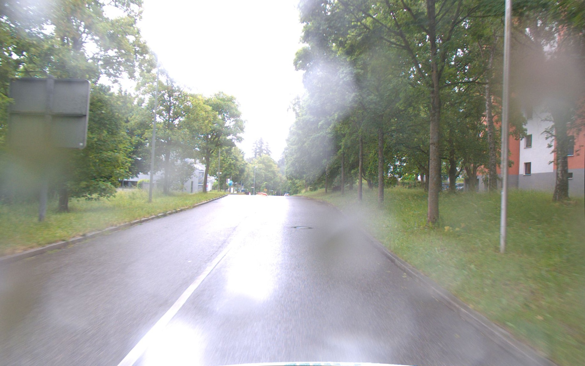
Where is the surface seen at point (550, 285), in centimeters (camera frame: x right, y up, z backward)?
(333, -132, -647)

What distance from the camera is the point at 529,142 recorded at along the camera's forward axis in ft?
164

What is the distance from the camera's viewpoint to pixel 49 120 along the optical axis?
1462cm

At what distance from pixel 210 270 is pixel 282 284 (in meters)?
1.53

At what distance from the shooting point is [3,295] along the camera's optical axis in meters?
6.17

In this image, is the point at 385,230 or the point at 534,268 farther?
the point at 385,230

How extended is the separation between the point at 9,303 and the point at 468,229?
34.5ft

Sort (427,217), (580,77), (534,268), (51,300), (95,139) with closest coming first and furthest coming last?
(51,300), (534,268), (580,77), (427,217), (95,139)

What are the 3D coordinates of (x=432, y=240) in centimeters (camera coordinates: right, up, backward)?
(318, -136, -1159)

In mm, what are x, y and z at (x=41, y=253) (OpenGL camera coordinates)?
(-5204, -1418, -10014)

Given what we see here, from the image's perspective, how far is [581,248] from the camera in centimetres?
847

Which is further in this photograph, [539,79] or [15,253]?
[539,79]

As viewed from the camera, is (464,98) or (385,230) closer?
(385,230)

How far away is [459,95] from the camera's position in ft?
93.9

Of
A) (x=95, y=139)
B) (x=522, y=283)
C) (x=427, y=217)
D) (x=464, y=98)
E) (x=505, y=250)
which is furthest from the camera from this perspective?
(x=464, y=98)

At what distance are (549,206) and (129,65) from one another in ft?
62.2

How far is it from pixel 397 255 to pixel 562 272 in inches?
132

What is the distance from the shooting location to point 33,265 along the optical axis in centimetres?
851

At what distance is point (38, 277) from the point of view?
24.0ft

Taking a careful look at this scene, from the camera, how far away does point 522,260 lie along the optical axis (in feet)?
27.2

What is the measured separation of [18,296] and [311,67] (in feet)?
61.4

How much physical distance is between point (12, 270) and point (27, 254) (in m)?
1.60

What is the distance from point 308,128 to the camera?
43.7 m
